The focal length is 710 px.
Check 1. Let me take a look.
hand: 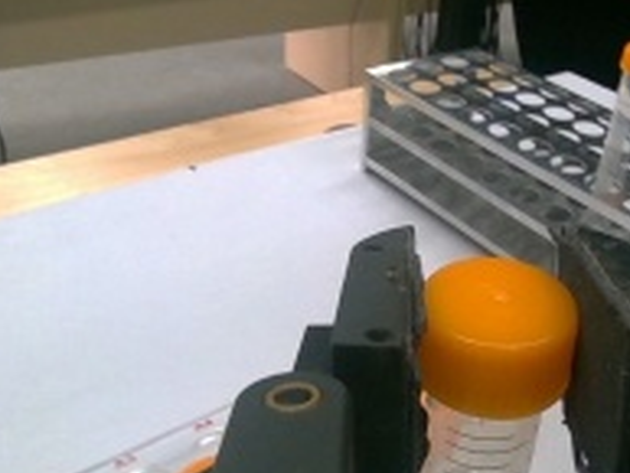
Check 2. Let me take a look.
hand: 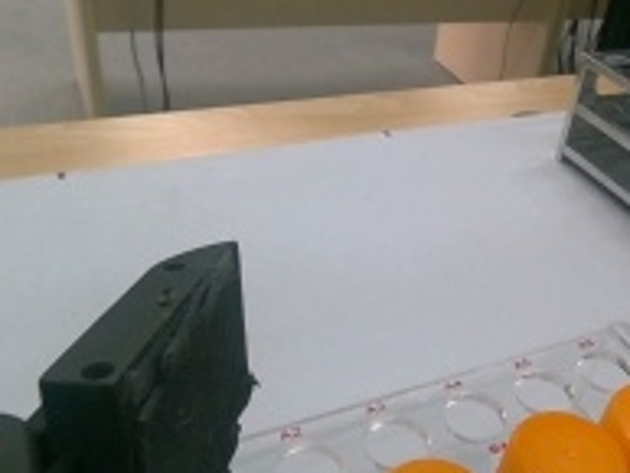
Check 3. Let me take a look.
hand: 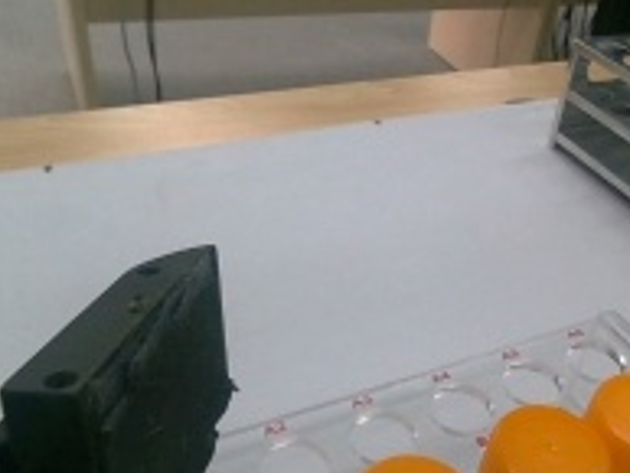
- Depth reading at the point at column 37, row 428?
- about 6.6 centimeters
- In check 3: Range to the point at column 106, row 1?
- about 152.6 centimeters
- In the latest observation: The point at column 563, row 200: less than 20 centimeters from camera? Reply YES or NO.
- NO
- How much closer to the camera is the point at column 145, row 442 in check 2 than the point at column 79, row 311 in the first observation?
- 30.4 centimeters
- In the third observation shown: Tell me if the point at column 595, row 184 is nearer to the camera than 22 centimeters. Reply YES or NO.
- NO
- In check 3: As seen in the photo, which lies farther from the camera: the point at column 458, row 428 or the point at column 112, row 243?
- the point at column 112, row 243
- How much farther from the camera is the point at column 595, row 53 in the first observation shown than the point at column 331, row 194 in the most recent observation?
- 97.8 centimeters
